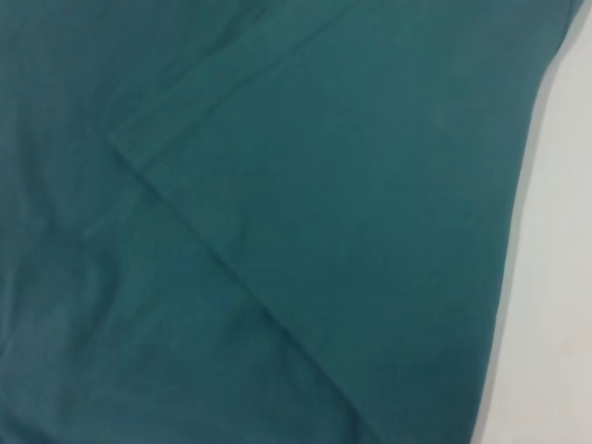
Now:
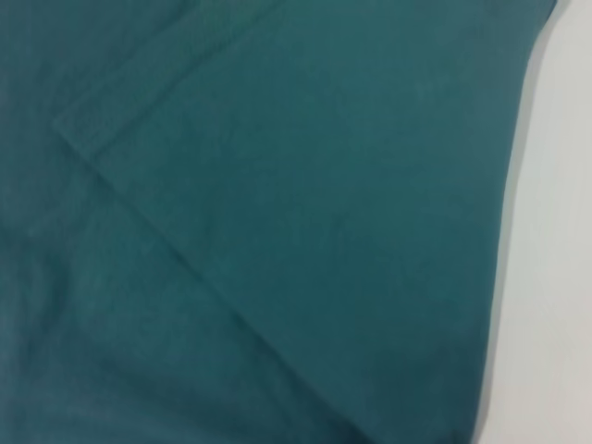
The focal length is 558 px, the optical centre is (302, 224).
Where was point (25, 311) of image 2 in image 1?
[78, 304]
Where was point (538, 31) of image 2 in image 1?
[549, 60]
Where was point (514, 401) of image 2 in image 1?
[525, 398]
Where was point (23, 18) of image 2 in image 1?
[81, 42]
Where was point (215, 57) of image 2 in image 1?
[253, 80]
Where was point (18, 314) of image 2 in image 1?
[72, 307]
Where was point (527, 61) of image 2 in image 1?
[539, 87]
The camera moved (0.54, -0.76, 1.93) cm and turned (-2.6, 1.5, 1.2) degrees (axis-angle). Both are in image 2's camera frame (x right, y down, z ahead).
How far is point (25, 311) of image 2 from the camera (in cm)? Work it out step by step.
Same point in image 1: (78, 304)
Lens distortion: small
Corrected for the turn = (78, 304) rotated by (2.6, -1.5, -1.2) degrees = (64, 284)
Parallax in x = 64 - 25 = 39 px
Pixels from centre = 64 - 302 = -238 px
Depth = (focal length * move right - pixels from centre * move ahead) / parallax = (558 * 0.54 - (-238) * 1.93) / 39 = (301.32 - (-459.34)) / 39 = 760.66 / 39 = 19.5 cm
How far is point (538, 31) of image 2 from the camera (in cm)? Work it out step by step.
Same point in image 1: (549, 60)
Lens distortion: small
Corrected for the turn = (549, 60) rotated by (2.6, -1.5, -1.2) degrees = (531, 29)
Parallax in x = 531 - 538 = -7 px, too small to triangulate
Depth: about 21.5 cm
